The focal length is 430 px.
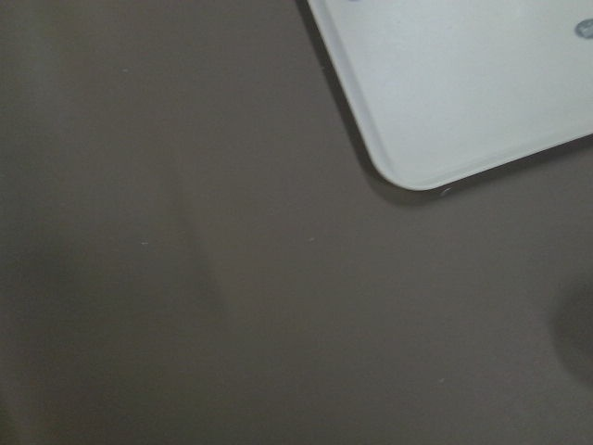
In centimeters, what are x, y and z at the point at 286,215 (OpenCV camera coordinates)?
(-0.7, -0.7, 30.8)

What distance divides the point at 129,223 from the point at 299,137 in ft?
0.45

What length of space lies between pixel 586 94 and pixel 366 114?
0.17 m

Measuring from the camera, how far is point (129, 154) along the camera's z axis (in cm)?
31.5

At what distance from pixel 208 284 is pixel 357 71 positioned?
0.624 feet

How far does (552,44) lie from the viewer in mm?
327

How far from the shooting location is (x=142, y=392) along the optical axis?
292 mm

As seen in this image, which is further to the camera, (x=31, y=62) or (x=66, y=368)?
(x=31, y=62)

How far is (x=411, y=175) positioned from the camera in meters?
0.31

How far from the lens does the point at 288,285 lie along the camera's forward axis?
30.1cm

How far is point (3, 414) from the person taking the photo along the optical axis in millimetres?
290

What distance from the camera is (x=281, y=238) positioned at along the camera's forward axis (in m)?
0.31

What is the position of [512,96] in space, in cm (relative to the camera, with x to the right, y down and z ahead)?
(16.1, -9.5, 32.0)

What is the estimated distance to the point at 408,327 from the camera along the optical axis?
0.975 ft

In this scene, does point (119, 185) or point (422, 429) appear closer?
point (422, 429)

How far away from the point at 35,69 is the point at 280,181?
205mm

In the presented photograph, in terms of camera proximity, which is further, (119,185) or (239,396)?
(119,185)

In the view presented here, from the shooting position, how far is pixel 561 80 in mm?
322

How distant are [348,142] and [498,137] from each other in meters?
0.11

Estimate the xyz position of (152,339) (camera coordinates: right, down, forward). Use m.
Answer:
(-0.099, 0.079, 0.296)

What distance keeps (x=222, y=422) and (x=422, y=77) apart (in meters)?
0.28
